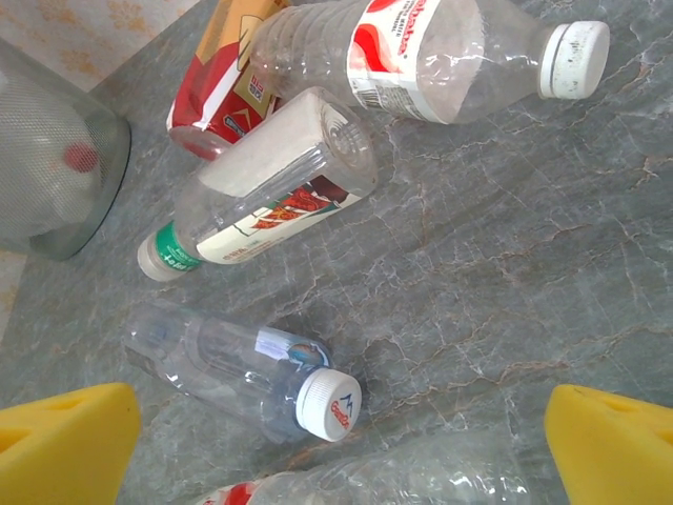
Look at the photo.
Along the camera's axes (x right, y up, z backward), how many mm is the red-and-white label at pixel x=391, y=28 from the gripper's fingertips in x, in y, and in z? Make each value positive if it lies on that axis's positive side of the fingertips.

(26, 150, -120)

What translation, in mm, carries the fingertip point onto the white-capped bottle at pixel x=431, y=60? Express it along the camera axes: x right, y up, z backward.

(44, 127, -106)

